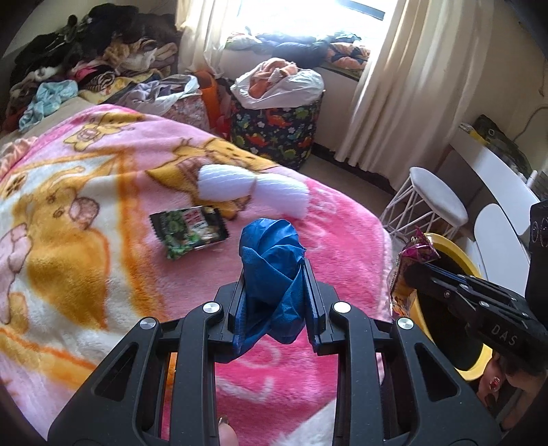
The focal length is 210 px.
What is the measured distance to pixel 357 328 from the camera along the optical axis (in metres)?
0.066

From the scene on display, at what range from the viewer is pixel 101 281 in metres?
0.145

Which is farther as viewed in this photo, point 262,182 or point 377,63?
point 377,63

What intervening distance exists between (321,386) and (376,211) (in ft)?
4.132

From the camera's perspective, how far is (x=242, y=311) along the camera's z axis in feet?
0.264

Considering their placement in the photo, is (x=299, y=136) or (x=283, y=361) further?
(x=299, y=136)

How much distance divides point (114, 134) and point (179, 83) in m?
1.002

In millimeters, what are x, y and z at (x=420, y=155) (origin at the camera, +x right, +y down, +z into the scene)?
(906, -389, 1039)

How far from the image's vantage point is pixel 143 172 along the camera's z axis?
0.256 meters

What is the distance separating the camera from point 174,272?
0.622 ft

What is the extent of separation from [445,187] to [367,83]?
696 mm

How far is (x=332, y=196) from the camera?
342 mm

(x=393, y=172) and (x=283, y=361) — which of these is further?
(x=393, y=172)

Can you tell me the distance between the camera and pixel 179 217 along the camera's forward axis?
20.8cm

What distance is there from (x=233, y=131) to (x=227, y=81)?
58.0 centimetres

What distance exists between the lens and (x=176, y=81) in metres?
1.068

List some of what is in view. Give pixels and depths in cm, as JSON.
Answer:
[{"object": "blue wad", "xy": [271, 261], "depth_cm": 10.2}]

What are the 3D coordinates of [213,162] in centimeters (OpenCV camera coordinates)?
(-9.0, -8.5, 30.2)
